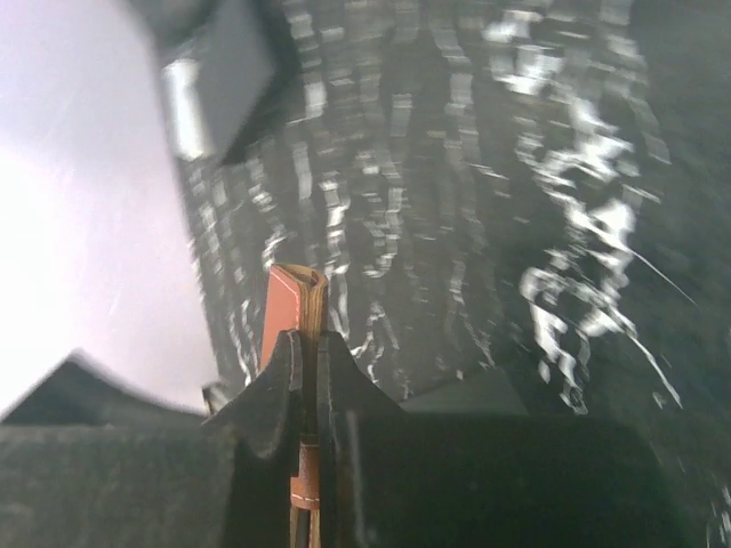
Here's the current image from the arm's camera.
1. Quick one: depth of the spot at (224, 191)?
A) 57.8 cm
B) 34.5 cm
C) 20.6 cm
A) 57.8 cm
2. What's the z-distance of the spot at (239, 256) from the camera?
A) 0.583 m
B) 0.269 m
A) 0.583 m
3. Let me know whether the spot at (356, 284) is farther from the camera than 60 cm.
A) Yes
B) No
B) No
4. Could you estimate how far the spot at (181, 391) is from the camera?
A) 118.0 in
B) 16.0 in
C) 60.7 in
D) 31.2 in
D) 31.2 in
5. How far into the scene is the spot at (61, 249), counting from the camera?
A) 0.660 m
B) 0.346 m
A) 0.660 m
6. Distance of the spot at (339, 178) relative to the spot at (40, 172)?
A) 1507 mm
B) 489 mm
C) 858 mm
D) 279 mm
B) 489 mm
